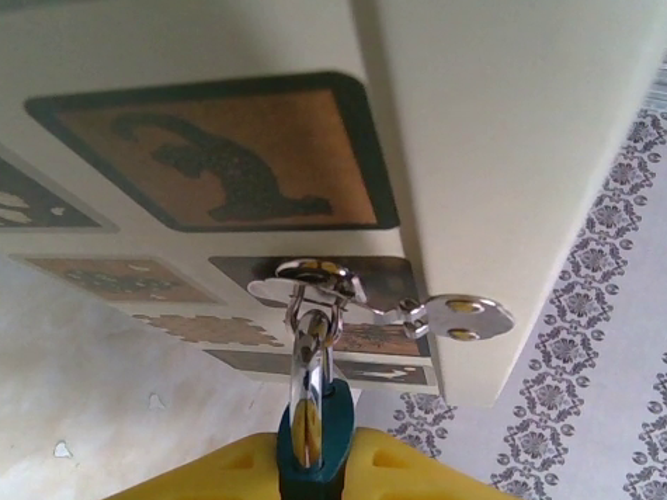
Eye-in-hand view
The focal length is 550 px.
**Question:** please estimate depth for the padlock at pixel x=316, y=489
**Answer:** 7.3 cm

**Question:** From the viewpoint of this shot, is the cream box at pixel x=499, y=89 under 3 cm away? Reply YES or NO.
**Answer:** NO

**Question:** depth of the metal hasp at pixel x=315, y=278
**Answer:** 8.1 cm

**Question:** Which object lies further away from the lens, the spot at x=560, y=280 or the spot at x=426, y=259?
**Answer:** the spot at x=560, y=280

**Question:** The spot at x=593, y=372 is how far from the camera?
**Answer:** 66.5 cm

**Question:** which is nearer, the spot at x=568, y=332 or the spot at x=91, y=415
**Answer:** the spot at x=91, y=415

